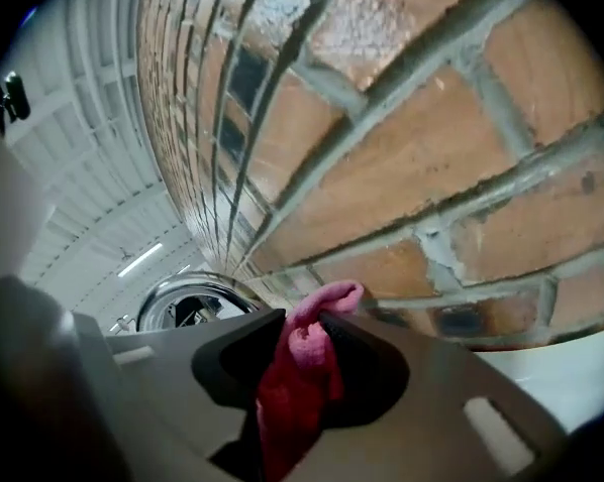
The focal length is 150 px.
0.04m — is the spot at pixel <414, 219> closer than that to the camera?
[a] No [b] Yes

[a] No

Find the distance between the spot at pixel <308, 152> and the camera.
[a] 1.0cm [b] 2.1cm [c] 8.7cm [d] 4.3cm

[c] 8.7cm

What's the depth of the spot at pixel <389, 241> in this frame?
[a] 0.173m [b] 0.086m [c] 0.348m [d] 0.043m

[b] 0.086m

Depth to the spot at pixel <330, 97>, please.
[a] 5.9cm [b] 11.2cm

[a] 5.9cm

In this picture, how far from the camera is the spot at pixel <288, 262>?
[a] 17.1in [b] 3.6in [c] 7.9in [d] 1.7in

[c] 7.9in

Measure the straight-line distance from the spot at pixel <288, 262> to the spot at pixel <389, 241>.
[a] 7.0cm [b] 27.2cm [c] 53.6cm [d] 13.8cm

[d] 13.8cm

